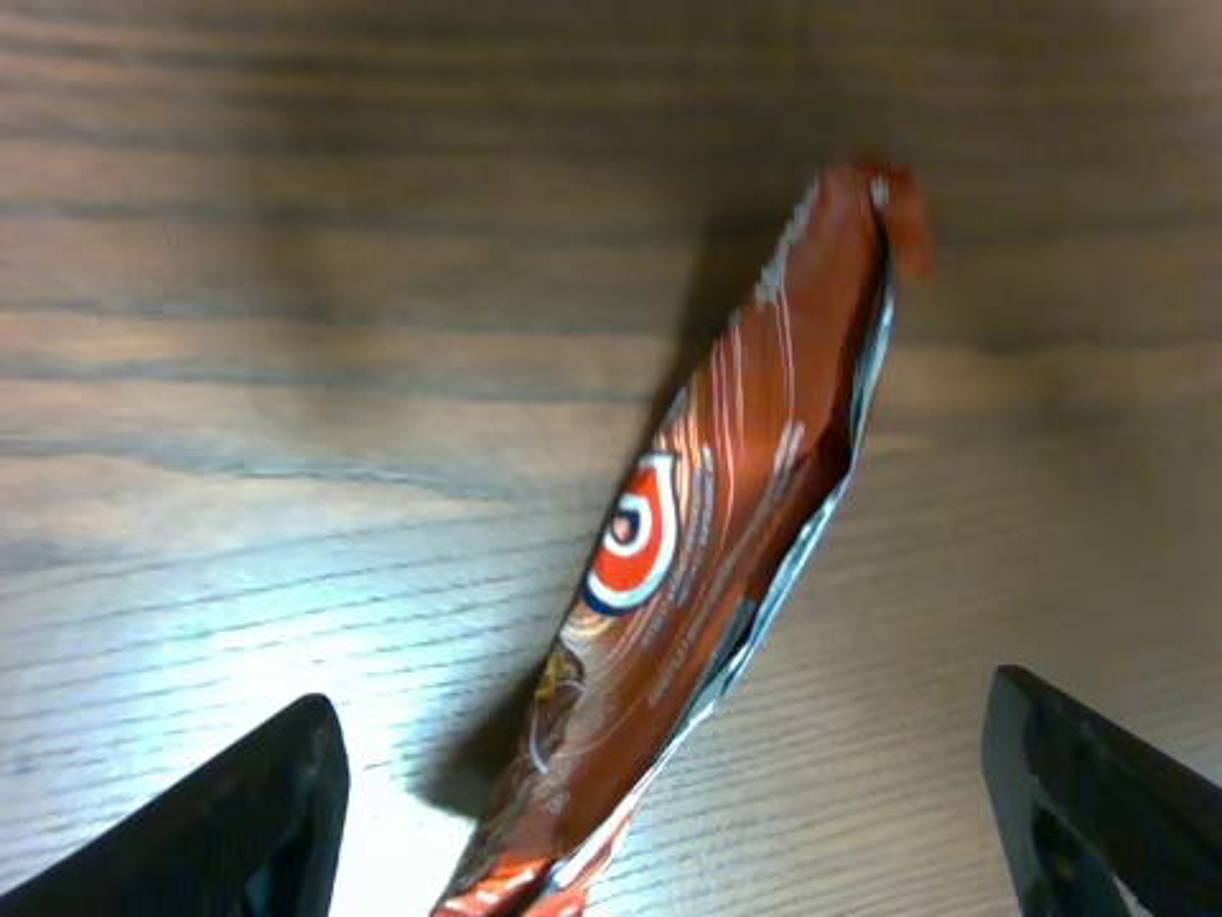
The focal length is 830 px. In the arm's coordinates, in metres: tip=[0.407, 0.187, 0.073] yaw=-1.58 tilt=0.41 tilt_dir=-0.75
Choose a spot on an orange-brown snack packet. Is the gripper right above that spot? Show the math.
Orange-brown snack packet: at (688, 551)
Spot straight below the gripper: (533, 573)
Gap right in the picture ≈ 0.029 m
Gap up in the picture ≈ 0.007 m
Picture right, in the arm's axes = (cos(yaw), sin(yaw)) = (cos(-1.58), sin(-1.58)) = (-0.009, -1.000)
Picture up, in the arm's axes = (-sin(yaw), cos(yaw)) = (1.000, -0.009)
Move = gap right · picture right + gap up · picture up = 0.029 · (-0.009, -1.000) + 0.007 · (1.000, -0.009) = (0.007, -0.029) m
Goal = tip + move = (0.407, 0.187) + (0.007, -0.029) = (0.414, 0.158) m
Length of the move = √(0.007² + (-0.029)²) = 0.030 m
Lined up (within 0.02 m)? 0.030 ≥ 0.02, so no
